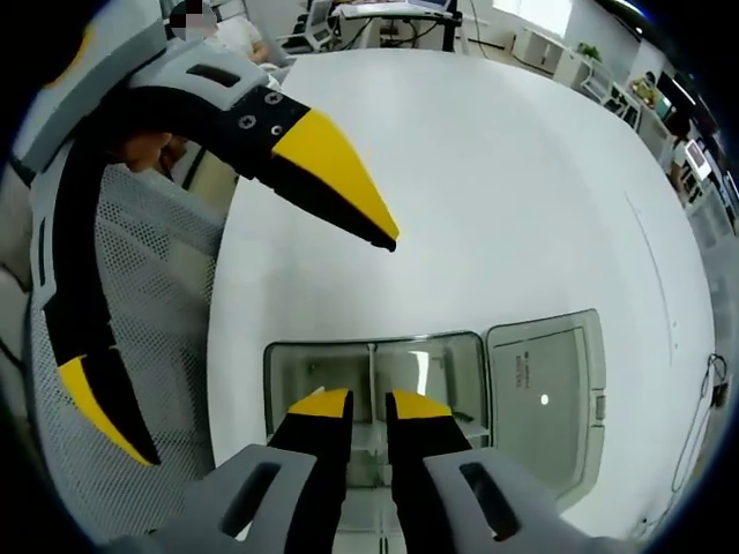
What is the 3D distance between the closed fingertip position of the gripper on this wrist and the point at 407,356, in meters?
0.04

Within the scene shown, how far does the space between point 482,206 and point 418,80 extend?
11.04 inches

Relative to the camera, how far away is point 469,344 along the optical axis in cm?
12.2

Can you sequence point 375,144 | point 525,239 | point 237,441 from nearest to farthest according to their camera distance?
1. point 237,441
2. point 525,239
3. point 375,144

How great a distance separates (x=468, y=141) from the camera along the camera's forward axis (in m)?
0.23

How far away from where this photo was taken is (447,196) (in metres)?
0.20

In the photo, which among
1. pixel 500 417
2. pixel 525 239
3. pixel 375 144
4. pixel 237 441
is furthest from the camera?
pixel 375 144

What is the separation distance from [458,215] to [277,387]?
7.44 inches

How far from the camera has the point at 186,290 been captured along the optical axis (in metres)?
0.19

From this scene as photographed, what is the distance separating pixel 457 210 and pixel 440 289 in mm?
76

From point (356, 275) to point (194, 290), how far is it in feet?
0.54

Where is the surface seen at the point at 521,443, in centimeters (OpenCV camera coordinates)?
(9.6, 10.3, 10.7)

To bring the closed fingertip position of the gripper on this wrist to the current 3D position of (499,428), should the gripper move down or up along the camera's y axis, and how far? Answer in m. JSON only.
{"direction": "down", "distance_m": 0.026}

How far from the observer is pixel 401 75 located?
0.991 feet

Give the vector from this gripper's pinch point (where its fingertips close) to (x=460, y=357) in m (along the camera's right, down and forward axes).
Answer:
(0.052, -0.015, 0.016)

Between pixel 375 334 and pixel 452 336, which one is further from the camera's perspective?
pixel 375 334

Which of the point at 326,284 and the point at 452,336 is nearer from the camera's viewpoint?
the point at 452,336

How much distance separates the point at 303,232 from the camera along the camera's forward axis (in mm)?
197

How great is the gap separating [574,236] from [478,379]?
195 millimetres

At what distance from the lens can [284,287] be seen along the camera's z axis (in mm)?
181

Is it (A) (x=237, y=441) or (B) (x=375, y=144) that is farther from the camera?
(B) (x=375, y=144)

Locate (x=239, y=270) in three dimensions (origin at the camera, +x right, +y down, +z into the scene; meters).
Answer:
(-0.112, -0.010, 0.188)

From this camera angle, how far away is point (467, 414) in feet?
0.41

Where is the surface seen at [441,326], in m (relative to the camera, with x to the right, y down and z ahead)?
(0.050, 0.031, 0.165)

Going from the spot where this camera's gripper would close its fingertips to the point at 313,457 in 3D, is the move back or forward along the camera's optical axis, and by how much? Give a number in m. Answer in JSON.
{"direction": "back", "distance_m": 0.071}

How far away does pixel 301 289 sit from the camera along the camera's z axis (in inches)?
7.07

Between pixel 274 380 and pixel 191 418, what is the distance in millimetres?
147
